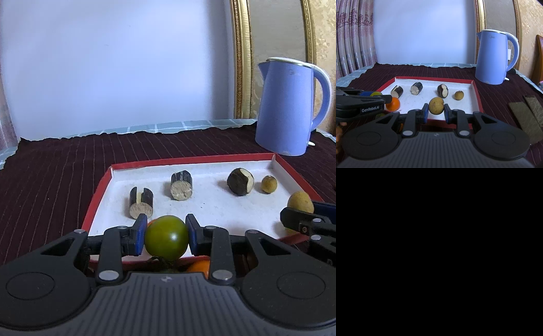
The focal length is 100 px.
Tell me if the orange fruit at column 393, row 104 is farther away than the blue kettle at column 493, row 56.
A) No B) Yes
A)

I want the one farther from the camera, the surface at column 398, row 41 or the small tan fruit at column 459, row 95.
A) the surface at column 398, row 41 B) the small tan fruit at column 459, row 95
A)

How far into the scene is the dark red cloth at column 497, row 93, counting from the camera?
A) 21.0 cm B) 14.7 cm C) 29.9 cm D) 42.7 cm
C)

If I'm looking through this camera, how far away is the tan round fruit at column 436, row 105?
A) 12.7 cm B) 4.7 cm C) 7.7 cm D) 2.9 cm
A)

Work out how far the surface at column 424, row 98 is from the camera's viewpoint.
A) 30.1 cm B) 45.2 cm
A)

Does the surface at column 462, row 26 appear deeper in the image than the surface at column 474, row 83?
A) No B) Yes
B)

